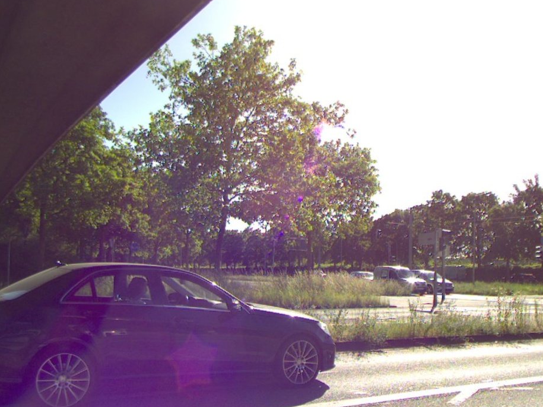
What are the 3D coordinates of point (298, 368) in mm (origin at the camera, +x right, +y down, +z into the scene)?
(374, 2165, 7839)

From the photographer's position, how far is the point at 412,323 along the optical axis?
11865mm

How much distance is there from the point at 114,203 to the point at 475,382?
1118 inches

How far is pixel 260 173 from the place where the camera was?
23.1 metres

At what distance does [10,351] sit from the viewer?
5507 millimetres

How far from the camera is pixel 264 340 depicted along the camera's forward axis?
6975mm

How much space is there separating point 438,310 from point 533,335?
79.2 inches

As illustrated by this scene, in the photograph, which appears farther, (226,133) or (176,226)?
(176,226)

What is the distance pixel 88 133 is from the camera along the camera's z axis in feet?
108

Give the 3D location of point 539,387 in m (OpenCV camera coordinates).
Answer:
(3.24, 2.13, 6.96)

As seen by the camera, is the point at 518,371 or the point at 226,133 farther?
the point at 226,133

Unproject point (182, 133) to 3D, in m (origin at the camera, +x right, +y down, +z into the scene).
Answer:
(-3.25, -2.44, 21.57)

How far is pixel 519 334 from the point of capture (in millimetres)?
12328

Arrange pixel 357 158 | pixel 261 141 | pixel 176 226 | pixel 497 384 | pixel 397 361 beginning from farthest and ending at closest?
1. pixel 176 226
2. pixel 357 158
3. pixel 261 141
4. pixel 397 361
5. pixel 497 384

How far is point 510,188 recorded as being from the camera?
252 ft

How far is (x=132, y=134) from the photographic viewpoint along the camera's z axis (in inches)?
1006

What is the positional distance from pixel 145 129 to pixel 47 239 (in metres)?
20.4

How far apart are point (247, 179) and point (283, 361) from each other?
1827cm

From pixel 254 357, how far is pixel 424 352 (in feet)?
12.5

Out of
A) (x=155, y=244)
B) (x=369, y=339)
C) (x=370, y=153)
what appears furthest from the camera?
(x=155, y=244)

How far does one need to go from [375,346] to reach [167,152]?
13.9 m

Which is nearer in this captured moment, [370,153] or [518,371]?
[518,371]

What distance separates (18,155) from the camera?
23.8m
